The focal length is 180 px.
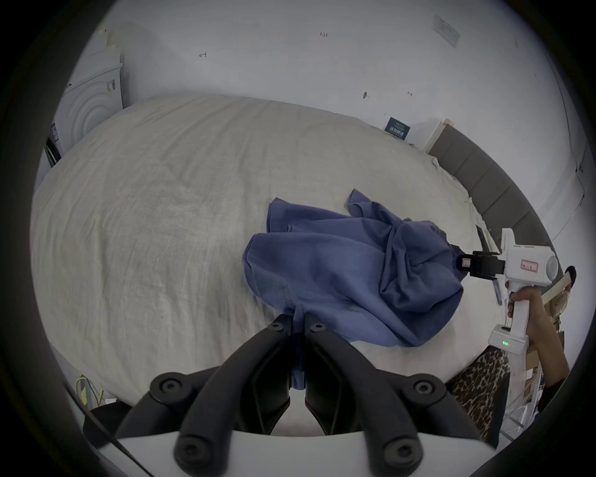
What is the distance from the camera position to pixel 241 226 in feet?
0.791

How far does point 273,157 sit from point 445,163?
1095 millimetres

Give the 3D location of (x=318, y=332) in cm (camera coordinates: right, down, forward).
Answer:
(1.1, 4.9, 8.3)

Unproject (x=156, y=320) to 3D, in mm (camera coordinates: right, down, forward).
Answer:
(-160, 92, 142)

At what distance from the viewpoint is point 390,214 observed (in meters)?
0.281

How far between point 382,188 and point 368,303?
327 mm

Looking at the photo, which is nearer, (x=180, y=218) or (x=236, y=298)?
(x=236, y=298)

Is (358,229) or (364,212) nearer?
(358,229)

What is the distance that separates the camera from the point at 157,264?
0.580 feet

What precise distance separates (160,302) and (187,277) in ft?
0.153

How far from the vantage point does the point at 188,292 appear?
17.3cm

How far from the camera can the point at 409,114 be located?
2.702ft

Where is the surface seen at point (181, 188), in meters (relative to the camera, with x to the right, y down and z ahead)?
(-0.202, -0.087, 0.251)

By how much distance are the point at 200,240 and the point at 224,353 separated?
0.145 meters

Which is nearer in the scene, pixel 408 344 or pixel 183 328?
pixel 183 328

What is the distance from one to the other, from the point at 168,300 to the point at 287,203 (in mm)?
215

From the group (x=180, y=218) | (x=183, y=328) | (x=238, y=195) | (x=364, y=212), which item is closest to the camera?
(x=183, y=328)

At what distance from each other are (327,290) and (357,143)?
57.8cm

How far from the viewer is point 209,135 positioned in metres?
0.365

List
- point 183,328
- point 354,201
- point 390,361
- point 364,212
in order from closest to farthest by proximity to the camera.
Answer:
point 183,328
point 390,361
point 364,212
point 354,201

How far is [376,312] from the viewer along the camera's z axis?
191 millimetres

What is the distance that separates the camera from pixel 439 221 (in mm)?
418

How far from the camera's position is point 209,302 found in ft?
0.572
